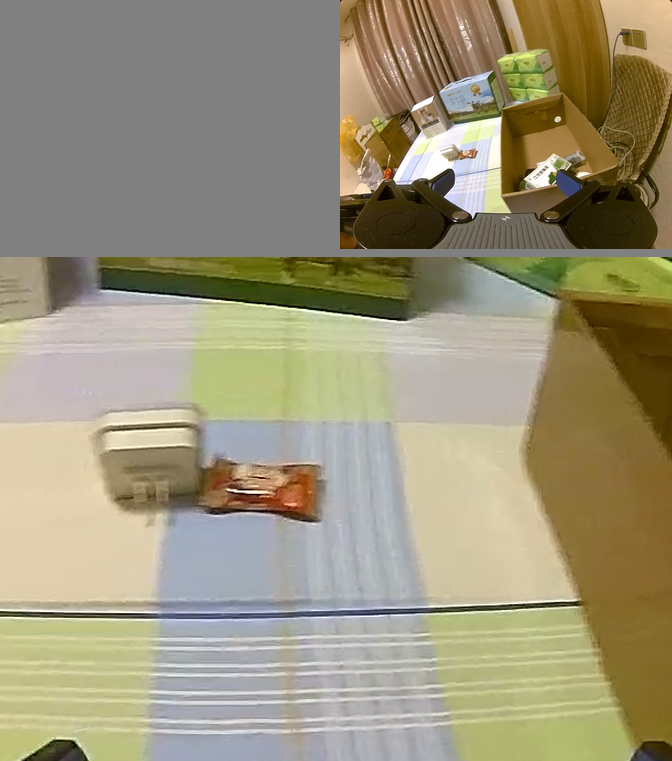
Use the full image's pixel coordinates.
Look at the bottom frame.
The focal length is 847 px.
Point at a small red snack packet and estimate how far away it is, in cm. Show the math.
Location: (266, 486)
Edges: (201, 486), (319, 493)
Apparent span = √((319 - 201)² + (493 - 486)²) = 118 px
Real span ≈ 7.0 cm
Distance from the camera = focal length × real span / apparent span = 847 × 7.0 / 118 = 50.2 cm
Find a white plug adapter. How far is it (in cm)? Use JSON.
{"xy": [150, 456], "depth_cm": 45.8}
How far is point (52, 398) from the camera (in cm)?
56.3
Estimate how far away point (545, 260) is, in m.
0.74
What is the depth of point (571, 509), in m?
0.48
